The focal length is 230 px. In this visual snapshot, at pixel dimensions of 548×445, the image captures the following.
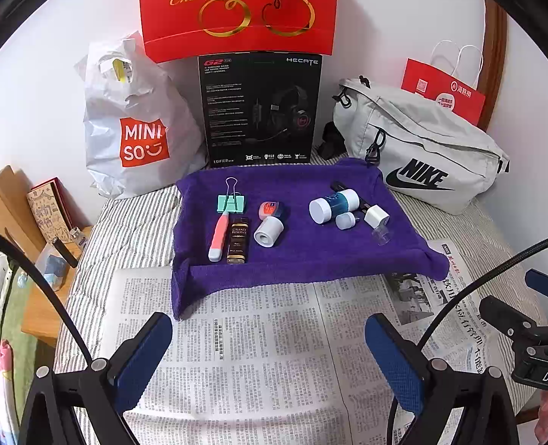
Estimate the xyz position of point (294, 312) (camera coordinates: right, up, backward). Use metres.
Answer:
(0.024, -0.101, -0.248)

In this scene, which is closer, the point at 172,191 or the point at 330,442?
the point at 330,442

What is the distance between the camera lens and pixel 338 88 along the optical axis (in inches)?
17.80

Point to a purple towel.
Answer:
[310,258]

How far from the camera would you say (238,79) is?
34.2 centimetres

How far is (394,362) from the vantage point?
7.1 centimetres

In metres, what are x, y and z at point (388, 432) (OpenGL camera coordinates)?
(0.117, -0.202, -0.137)

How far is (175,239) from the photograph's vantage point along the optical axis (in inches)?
10.83

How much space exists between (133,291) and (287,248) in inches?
8.39

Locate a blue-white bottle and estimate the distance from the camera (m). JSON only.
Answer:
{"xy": [335, 204], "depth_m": 0.329}

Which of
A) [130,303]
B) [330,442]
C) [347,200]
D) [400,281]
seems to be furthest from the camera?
[347,200]

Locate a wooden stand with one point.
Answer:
(7,201)

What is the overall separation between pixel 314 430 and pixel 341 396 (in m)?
0.044

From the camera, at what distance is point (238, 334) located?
227 millimetres

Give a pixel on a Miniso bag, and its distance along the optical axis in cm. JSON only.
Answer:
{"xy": [135, 128], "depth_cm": 30.0}

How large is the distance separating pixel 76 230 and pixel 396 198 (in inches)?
30.82

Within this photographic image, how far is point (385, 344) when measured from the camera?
0.266 feet

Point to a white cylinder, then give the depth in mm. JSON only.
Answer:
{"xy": [268, 231], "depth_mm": 296}

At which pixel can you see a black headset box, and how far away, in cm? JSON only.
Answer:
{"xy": [261, 110], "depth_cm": 38.9}

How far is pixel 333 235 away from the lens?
32.9cm

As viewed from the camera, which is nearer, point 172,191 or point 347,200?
point 347,200

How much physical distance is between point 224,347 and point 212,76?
39.9 cm

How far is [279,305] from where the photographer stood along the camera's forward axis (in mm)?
254
